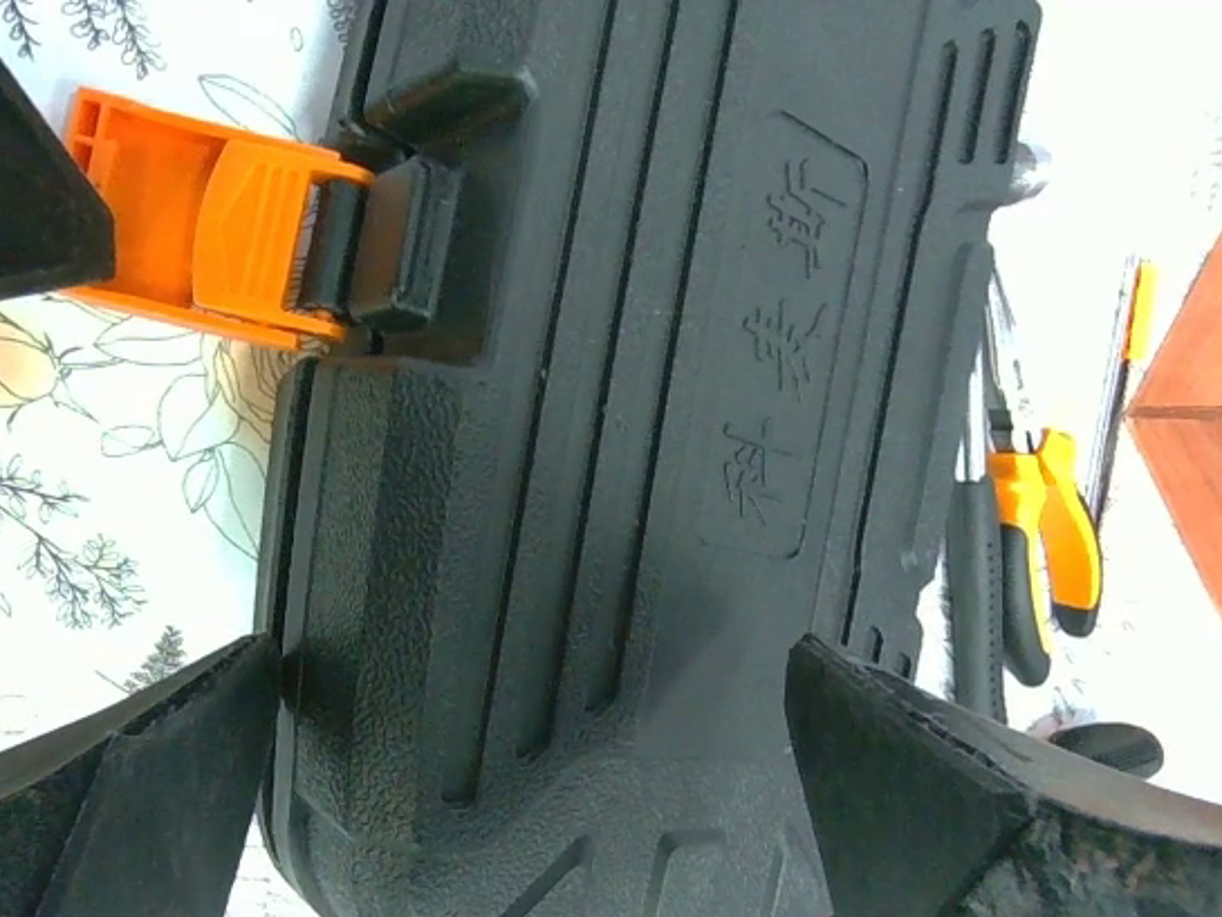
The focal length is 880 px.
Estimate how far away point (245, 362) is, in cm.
17.9
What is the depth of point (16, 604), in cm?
16.3
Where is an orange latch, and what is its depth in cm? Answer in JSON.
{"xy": [209, 200], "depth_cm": 15.2}
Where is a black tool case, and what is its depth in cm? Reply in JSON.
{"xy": [658, 267], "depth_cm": 14.7}
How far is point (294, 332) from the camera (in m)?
0.157
